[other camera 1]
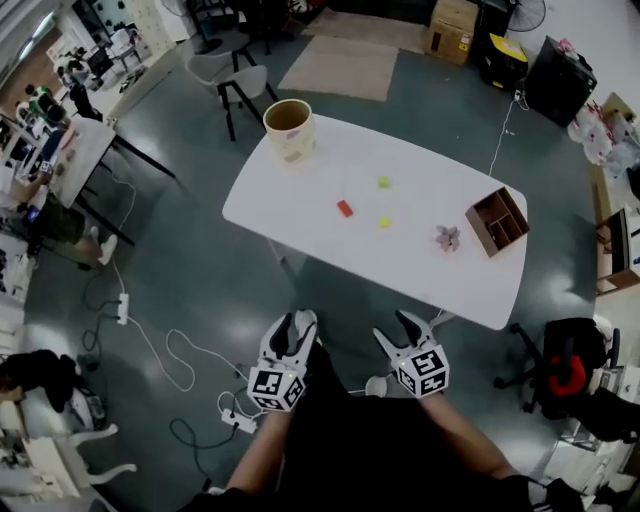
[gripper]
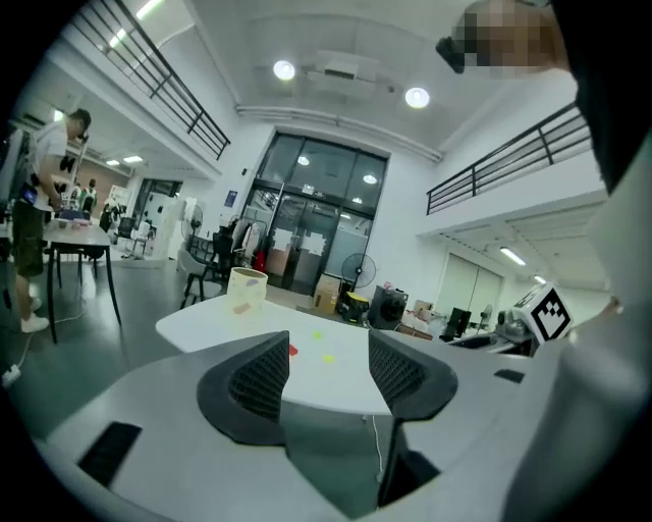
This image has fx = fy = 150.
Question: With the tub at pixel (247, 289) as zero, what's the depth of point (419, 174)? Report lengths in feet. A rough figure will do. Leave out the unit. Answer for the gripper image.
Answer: 10

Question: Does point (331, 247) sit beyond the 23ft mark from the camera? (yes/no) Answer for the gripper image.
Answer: no

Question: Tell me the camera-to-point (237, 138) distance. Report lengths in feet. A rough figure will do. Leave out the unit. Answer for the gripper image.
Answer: 12

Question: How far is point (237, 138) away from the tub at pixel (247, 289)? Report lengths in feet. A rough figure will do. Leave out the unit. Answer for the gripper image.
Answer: 18

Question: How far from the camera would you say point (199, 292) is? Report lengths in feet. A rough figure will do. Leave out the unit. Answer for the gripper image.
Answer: 4

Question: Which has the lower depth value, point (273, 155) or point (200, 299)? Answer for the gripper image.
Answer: point (200, 299)

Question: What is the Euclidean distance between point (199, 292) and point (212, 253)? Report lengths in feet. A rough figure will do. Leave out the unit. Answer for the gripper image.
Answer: 9

